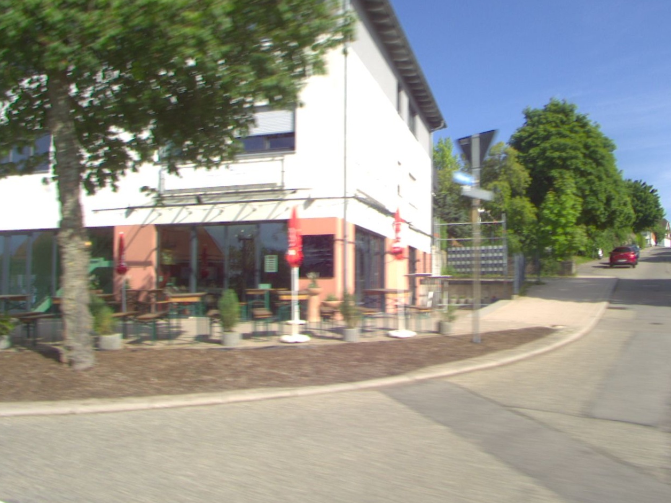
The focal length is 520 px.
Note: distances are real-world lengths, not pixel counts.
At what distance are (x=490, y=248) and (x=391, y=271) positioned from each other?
13.3m

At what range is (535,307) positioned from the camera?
14211 millimetres

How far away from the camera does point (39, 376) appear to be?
22.2 ft

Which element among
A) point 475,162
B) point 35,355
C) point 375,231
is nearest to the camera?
point 35,355

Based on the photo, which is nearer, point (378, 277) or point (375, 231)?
point (375, 231)

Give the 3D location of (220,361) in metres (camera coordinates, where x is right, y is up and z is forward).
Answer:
(-1.60, -1.48, 7.46)

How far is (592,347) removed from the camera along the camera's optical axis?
8.49 m

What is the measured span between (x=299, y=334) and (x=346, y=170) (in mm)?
5137

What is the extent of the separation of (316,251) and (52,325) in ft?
20.6

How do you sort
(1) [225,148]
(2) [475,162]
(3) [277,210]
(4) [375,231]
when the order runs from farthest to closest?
(4) [375,231] > (3) [277,210] > (1) [225,148] > (2) [475,162]

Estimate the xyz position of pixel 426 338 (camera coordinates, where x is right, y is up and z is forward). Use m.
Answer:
(1.57, -1.46, 8.96)

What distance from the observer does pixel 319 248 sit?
42.4 ft

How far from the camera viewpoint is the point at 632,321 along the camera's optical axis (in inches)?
442

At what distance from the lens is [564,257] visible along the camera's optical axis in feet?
89.7

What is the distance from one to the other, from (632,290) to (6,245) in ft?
69.5

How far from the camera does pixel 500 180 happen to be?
30.9 metres

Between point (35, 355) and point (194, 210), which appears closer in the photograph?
point (35, 355)

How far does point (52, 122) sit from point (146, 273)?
26.3ft

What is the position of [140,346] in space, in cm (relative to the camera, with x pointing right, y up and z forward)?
(-306, -144, 847)

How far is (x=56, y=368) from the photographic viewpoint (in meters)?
6.92

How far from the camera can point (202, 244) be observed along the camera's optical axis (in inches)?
708

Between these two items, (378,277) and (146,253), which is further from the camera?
(378,277)

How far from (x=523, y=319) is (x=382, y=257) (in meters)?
6.58
